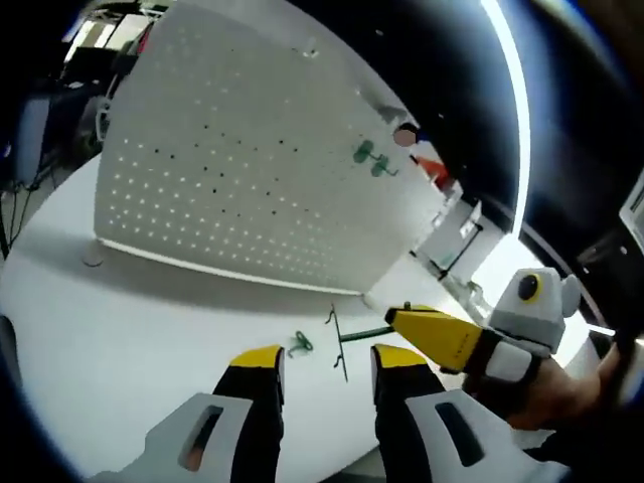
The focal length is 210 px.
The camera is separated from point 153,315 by 211 millimeters.
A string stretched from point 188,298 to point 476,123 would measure 3533 millimeters.
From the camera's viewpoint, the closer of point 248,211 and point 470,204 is point 248,211.
